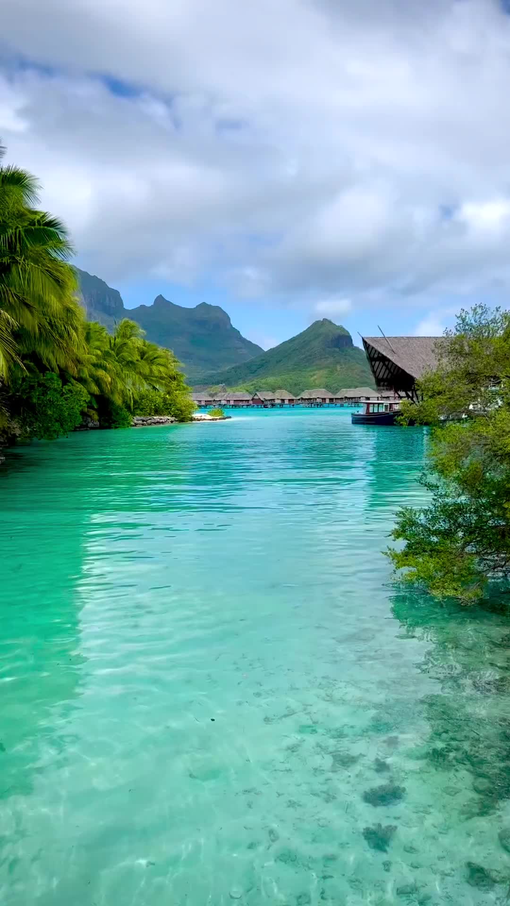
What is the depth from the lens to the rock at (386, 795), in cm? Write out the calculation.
Edge pixels: (364, 802), (404, 788)
Real span across the view ≈ 20.1 cm
Apparent span = √((404 − 364)² + (802 − 788)²) = 42 px
Focal length ≈ 670 px
Distance = focal length × real span ÷ apparent span = 670 × 20.1 ÷ 42 = 320.6 cm
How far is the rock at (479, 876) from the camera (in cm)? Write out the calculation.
Edge pixels: (466, 872), (495, 882)
Real span across the view ≈ 12.3 cm
Apparent span = √((495 − 466)² + (882 − 872)²) = 31 px
Distance = focal length × real span ÷ apparent span = 670 × 12.3 ÷ 31 = 265.8 cm
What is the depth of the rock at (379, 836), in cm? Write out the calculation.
Edge pixels: (362, 833), (395, 833)
Real span across the view ≈ 14.4 cm
Apparent span = 395 − 362 = 33 px
Distance = focal length × real span ÷ apparent span = 670 × 14.4 ÷ 33 = 292.4 cm
